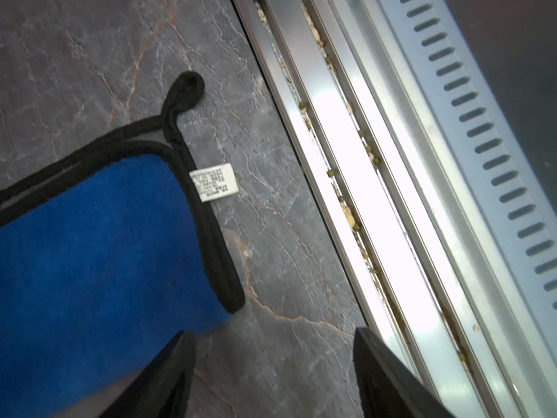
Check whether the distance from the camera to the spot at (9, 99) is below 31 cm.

Yes.

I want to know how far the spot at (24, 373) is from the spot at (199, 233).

About 14.8 cm.

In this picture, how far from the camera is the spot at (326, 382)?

About 15.1 cm.

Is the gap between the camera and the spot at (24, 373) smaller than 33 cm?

Yes.

